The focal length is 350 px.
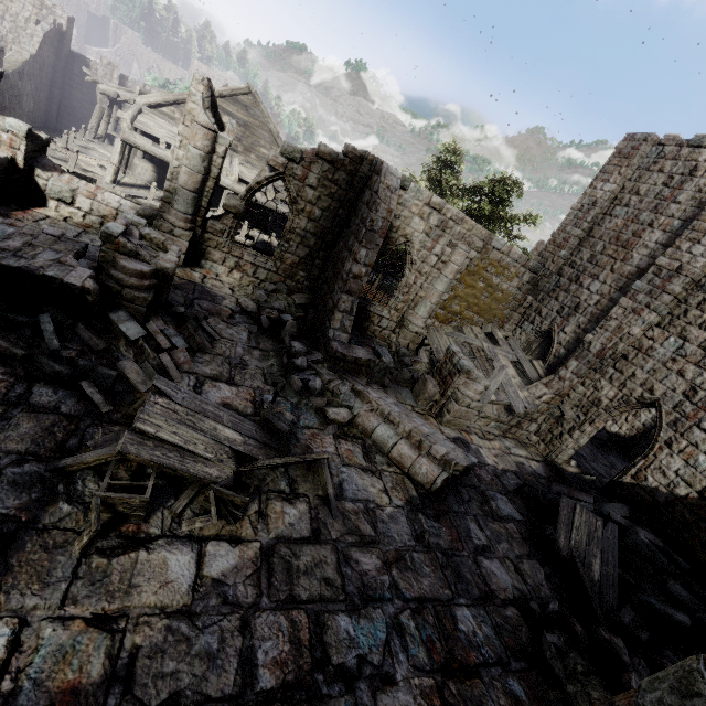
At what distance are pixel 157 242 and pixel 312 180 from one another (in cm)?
596

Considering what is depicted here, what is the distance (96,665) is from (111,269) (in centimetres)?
640

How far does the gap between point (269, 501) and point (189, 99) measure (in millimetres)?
10943

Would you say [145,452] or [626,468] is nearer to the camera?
[145,452]

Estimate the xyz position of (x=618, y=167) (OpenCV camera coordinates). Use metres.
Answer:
(10.97, -7.68, 14.59)

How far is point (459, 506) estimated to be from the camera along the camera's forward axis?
870 cm

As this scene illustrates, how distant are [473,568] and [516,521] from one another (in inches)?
111

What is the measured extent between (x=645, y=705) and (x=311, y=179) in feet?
43.4

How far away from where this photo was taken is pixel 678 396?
10961mm

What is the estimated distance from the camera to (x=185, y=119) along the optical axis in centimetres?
1020

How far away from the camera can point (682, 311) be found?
37.8 feet

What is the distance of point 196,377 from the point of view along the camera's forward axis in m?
7.89

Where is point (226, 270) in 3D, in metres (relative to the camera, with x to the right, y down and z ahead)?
(-4.67, -3.04, 13.05)

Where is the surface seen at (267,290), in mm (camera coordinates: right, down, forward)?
(-3143, -2291, 12977)

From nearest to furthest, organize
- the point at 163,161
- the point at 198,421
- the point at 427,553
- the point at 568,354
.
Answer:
1. the point at 198,421
2. the point at 427,553
3. the point at 568,354
4. the point at 163,161

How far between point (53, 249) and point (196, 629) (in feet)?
22.8

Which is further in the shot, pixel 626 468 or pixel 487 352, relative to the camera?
pixel 487 352

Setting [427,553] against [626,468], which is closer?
[427,553]

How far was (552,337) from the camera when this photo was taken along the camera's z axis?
1566 centimetres

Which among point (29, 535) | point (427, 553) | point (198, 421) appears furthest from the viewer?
point (427, 553)

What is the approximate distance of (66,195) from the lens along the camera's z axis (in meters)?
10.7

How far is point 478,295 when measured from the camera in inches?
637

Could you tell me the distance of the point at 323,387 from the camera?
9438 millimetres
